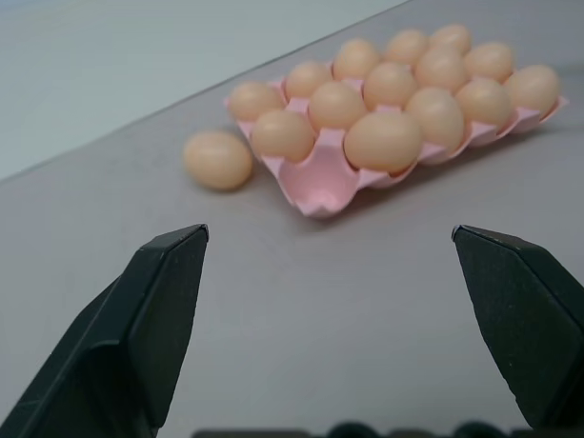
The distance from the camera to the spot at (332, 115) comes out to 25 centimeters.
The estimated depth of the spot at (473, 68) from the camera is 29 centimeters.
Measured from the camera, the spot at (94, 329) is 6 centimeters away.
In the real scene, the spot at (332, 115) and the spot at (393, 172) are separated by 6 centimeters, point to point.
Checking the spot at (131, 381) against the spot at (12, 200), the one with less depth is the spot at (131, 381).
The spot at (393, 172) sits 23 centimeters from the camera.
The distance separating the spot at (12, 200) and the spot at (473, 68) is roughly 36 centimeters.
